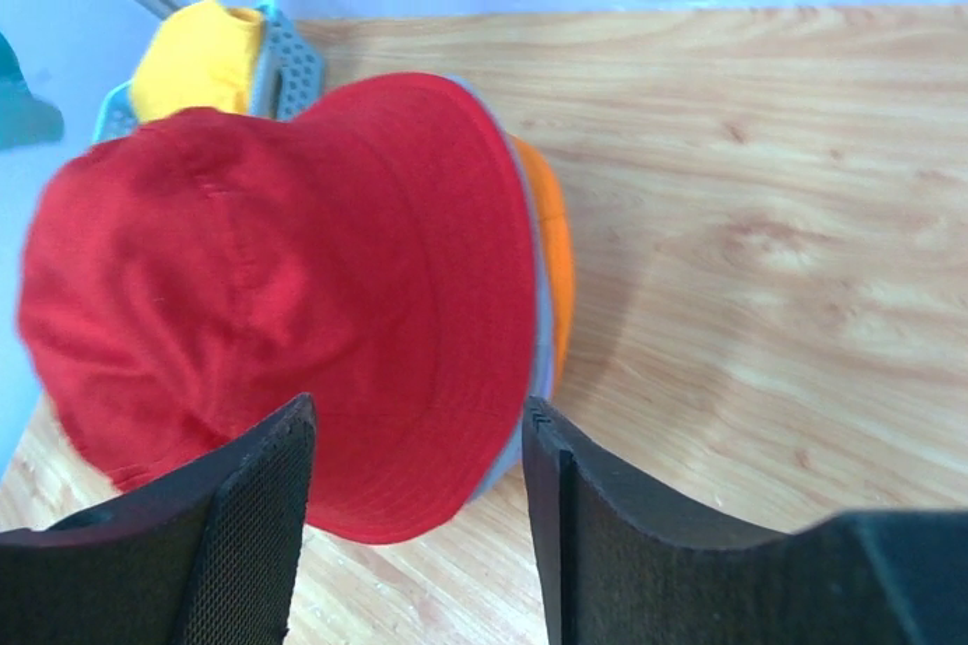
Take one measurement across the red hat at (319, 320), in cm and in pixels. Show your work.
Real size ≈ 19.2 cm
Edge pixels: (36, 369), (533, 284)
Apparent size = √((533 - 36)² + (369 - 284)²) = 504 px
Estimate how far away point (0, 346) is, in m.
0.747
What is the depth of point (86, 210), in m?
0.196
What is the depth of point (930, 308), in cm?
28.8
